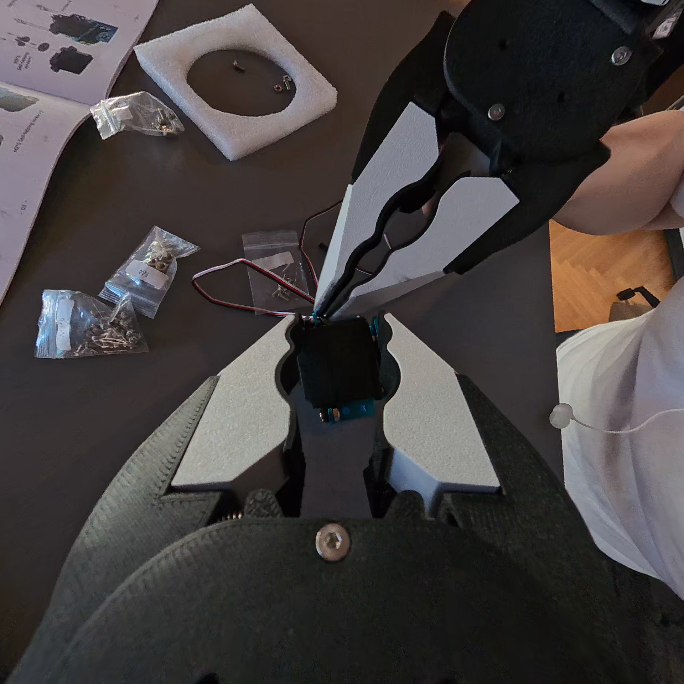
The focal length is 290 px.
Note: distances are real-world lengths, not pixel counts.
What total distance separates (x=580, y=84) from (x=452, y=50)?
1.96 inches

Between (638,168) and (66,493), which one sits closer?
(66,493)

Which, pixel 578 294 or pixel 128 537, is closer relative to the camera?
pixel 128 537

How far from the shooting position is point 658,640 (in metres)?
1.204

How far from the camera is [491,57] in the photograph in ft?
0.365

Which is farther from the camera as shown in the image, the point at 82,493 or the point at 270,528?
the point at 82,493

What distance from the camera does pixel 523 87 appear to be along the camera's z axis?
0.111 meters

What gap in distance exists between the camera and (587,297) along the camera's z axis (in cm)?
160.0

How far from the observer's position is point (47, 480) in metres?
0.157

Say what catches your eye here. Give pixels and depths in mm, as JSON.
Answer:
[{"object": "blue bracket", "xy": [348, 412], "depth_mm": 150}, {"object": "black servo", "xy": [338, 364], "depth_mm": 145}, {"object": "dark table", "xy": [462, 351], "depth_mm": 224}]

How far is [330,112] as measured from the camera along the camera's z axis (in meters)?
0.262

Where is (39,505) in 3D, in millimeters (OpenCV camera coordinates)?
(-162, 88, 154)

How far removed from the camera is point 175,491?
6.2 centimetres

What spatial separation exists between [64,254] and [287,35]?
28.6 cm

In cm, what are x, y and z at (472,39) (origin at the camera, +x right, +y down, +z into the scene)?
(5.1, -11.8, 11.2)

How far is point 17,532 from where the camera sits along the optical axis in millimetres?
149

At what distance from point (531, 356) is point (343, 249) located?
0.189 meters

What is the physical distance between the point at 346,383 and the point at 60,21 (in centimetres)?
37.6
